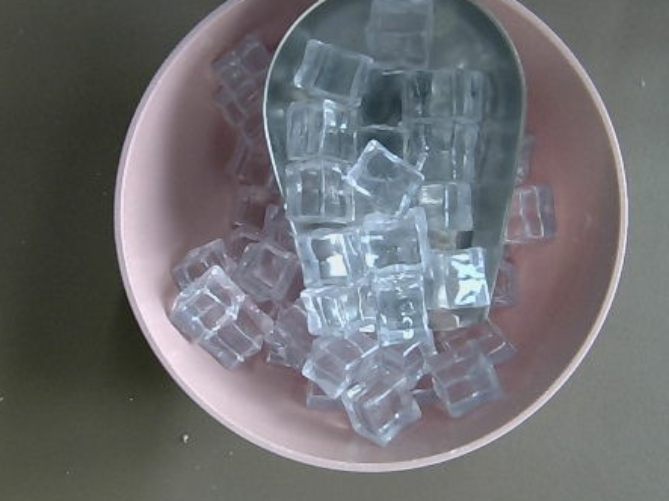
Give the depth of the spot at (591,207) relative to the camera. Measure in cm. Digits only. 30.4
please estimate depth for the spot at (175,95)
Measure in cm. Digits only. 28.3
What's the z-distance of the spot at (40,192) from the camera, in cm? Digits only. 35.8
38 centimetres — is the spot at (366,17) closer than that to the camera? yep
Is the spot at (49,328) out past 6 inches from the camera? yep
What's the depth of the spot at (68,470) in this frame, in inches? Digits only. 14.2
